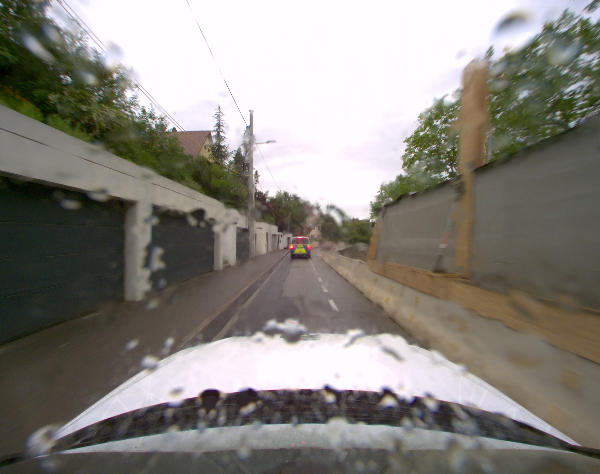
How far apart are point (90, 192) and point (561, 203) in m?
6.72

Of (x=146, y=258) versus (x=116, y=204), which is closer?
(x=116, y=204)

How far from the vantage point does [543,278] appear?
2493 millimetres

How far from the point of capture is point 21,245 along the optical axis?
11.2ft

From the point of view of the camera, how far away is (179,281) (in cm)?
800

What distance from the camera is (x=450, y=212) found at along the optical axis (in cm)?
372

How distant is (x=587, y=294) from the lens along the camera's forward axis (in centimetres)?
212

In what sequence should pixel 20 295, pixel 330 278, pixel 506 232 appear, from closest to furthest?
1. pixel 506 232
2. pixel 20 295
3. pixel 330 278

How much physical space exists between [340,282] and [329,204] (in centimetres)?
6839

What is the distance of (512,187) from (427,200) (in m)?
1.94

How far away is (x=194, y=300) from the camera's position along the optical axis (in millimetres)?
5797

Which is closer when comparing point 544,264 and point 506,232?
point 544,264

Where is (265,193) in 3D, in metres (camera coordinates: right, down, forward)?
(-5.81, -7.15, 40.51)

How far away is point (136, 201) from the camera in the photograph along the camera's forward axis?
18.1 feet

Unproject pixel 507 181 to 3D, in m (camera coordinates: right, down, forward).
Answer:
(2.47, -0.64, 2.96)

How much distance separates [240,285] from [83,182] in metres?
4.95

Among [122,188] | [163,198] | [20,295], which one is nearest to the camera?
[20,295]

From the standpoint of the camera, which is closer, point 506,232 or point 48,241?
point 506,232

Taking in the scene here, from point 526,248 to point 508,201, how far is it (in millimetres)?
602

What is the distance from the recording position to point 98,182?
438 cm

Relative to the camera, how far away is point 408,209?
5.72 meters

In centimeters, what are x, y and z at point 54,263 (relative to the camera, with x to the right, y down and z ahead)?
(-396, 42, 388)

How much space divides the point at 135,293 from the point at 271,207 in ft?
113
